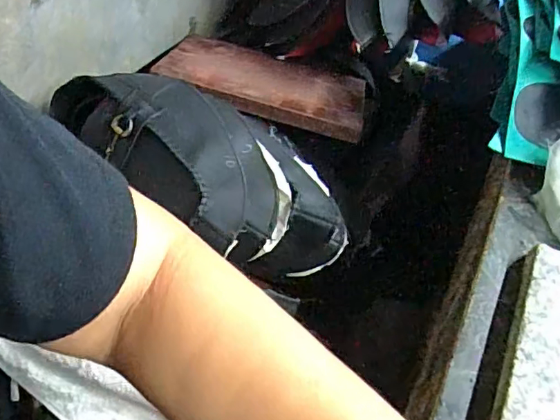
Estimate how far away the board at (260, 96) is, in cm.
71.2
